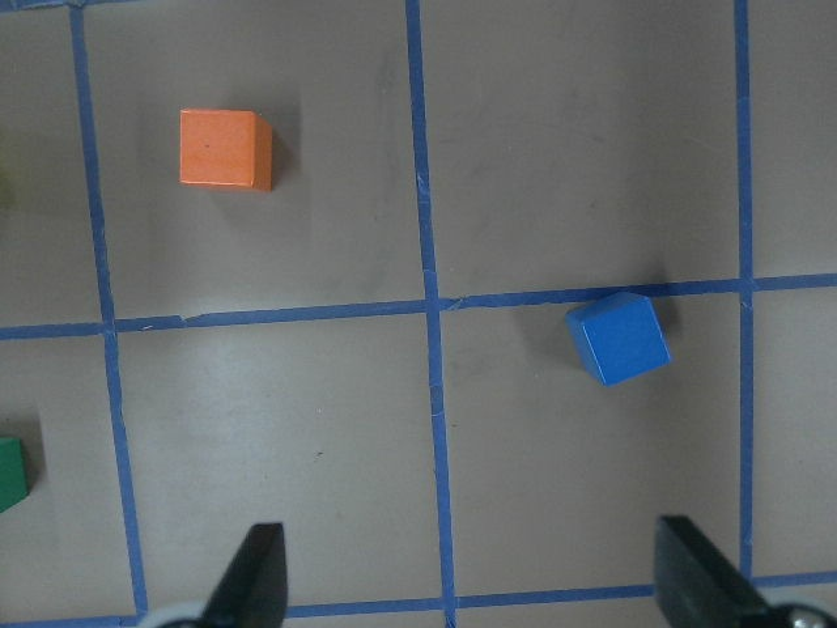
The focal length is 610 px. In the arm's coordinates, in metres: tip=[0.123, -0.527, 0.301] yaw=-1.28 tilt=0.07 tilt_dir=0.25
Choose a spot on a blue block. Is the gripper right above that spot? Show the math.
Blue block: at (617, 334)
Spot straight below the gripper: (437, 373)
Error right in the picture ≈ 0.121 m
Error up in the picture ≈ 0.031 m
Picture right, in the arm's axes = (cos(yaw), sin(yaw)) = (cos(-1.28), sin(-1.28)) = (0.287, -0.958)
Picture up, in the arm's axes = (-sin(yaw), cos(yaw)) = (0.958, 0.287)
Move = error right × picture right + error up × picture up = 0.121 × (0.287, -0.958) + 0.031 × (0.958, 0.287) = (0.064, -0.107) m
Goal = tip + move = (0.123, -0.527) + (0.064, -0.107) = (0.187, -0.634) m
Length of the move = √(0.064² + (-0.107)²) = 0.125 m
Lined up (within 0.02 m)? 0.125 ≥ 0.02, so no
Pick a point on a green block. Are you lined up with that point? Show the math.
Green block: at (13, 478)
Spot straight below the gripper: (437, 373)
Error right in the picture ≈ -0.323 m
Error up in the picture ≈ -0.070 m
Picture right, in the arm's axes = (cos(yaw), sin(yaw)) = (cos(-1.28), sin(-1.28)) = (0.287, -0.958)
Picture up, in the arm's axes = (-sin(yaw), cos(yaw)) = (0.958, 0.287)
Move = error right × picture right + error up × picture up = -0.323 × (0.287, -0.958) + (-0.070) × (0.958, 0.287) = (-0.160, 0.289) m
Goal = tip + move = (0.123, -0.527) + (-0.160, 0.289) = (-0.037, -0.238) m
Length of the move = √((-0.160)² + 0.289²) = 0.330 m
Lined up (within 0.02 m)? 0.330 ≥ 0.02, so no
